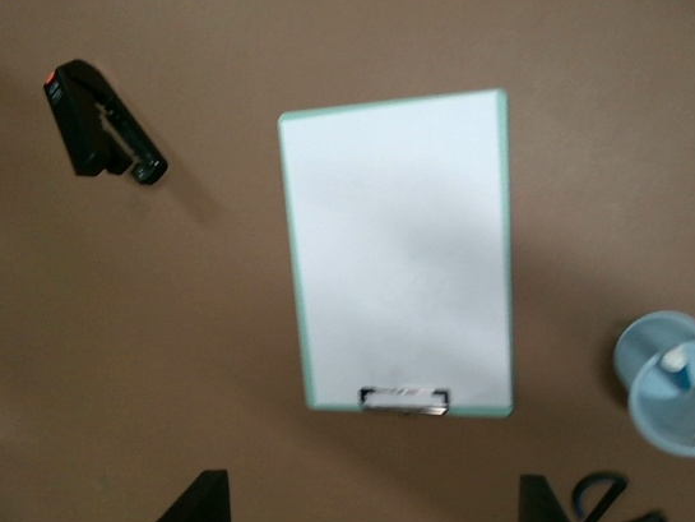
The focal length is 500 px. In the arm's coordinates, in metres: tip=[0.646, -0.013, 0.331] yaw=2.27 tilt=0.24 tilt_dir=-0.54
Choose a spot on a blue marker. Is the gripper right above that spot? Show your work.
Blue marker: at (675, 361)
Where the gripper would land: (474, 301)
Error right in the picture ~ 0.150 m
Error up in the picture ~ -0.017 m
Picture right, in the arm's axes = (cos(yaw), sin(yaw)) = (cos(2.27), sin(2.27)) = (-0.644, 0.765)
Picture up, in the arm's axes = (-sin(yaw), cos(yaw)) = (-0.765, -0.644)
Move = error right * picture right + error up * picture up = 0.150 * (-0.644, 0.765) + (-0.017) * (-0.765, -0.644) = (-0.084, 0.126) m
Goal = tip + move = (0.646, -0.013) + (-0.084, 0.126) = (0.562, 0.113) m
Length of the move = sqrt((-0.084)**2 + 0.126**2) = 0.151 m
Lined up (within 0.02 m)? 0.151 >= 0.02, so no
